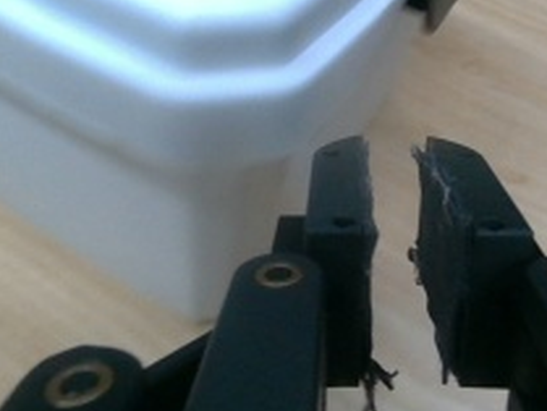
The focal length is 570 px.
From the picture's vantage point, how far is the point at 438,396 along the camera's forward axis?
20.2 cm

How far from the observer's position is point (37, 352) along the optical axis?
0.652 ft

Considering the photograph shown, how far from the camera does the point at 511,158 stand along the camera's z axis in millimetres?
264

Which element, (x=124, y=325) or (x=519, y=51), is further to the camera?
(x=519, y=51)

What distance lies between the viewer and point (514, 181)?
0.257 meters

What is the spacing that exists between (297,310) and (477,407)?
0.164 m

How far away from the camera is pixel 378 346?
21.0 cm

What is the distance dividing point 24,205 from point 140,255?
0.054 m

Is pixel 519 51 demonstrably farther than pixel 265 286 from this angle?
Yes

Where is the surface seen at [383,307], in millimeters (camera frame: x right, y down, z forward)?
(43, 39, 218)

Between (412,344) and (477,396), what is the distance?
29 millimetres

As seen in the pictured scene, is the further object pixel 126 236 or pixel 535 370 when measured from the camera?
pixel 126 236

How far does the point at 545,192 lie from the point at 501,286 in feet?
0.675

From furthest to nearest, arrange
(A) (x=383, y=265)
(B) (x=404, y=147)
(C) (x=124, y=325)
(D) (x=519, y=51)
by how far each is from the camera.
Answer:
(D) (x=519, y=51)
(B) (x=404, y=147)
(A) (x=383, y=265)
(C) (x=124, y=325)

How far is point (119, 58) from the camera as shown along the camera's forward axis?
114 mm

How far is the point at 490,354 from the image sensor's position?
7.8 cm

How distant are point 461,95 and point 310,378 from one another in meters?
0.255

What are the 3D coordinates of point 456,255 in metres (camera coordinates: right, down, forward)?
(0.026, 0.007, 0.077)

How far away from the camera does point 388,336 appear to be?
21.2 centimetres

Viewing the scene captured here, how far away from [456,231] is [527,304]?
14 millimetres

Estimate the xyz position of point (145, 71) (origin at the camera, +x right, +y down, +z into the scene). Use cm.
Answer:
(-2.5, -2.6, 11.2)

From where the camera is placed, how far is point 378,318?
21.5 centimetres

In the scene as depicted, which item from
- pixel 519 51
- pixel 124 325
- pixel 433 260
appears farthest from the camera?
pixel 519 51
